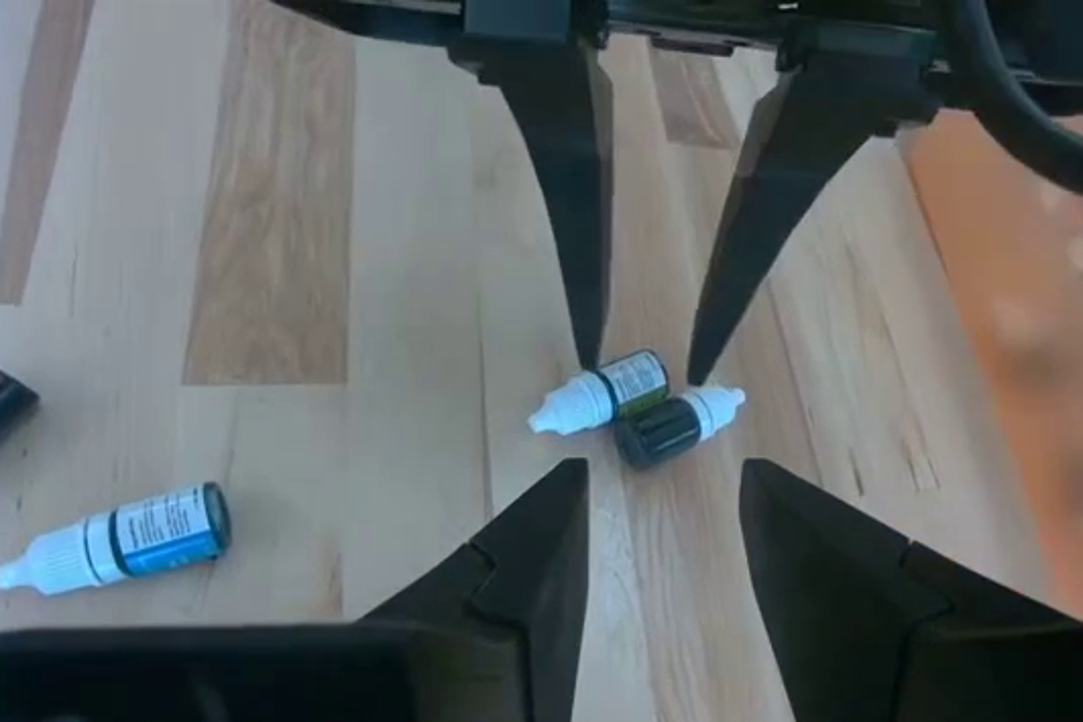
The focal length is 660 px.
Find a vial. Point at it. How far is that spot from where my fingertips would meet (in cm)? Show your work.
Where the fingertips would meet: at (667, 482), depth ≈ 10.9 cm
Vial: at (163, 531), depth ≈ 16.4 cm
Ahead = object depth - fingertip depth = 16.4 - 10.9 = 5.5 cm
Right of the fingertips ≈ -12.0 cm
Down from the fingertips ≈ 2.2 cm
Total distance = sqrt(ahead^2 + right^2 + down^2) = sqrt(5.5^2 + (-12.0)^2 + 2.2^2) = 13.4 cm
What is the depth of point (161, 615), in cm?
17.1
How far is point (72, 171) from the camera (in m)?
0.212
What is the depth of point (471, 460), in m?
0.211
